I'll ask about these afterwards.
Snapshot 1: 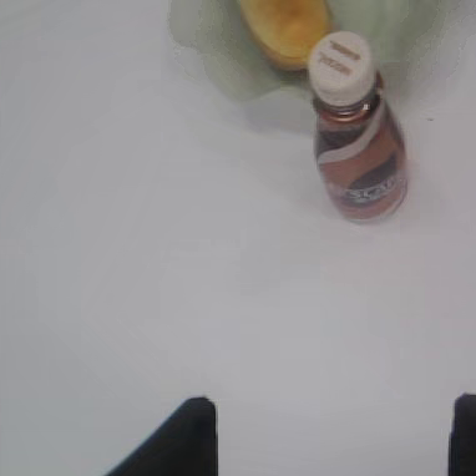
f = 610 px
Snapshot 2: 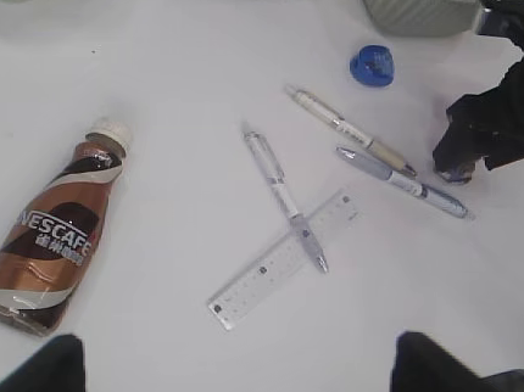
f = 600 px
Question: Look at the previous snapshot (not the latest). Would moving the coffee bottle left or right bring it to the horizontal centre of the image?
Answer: left

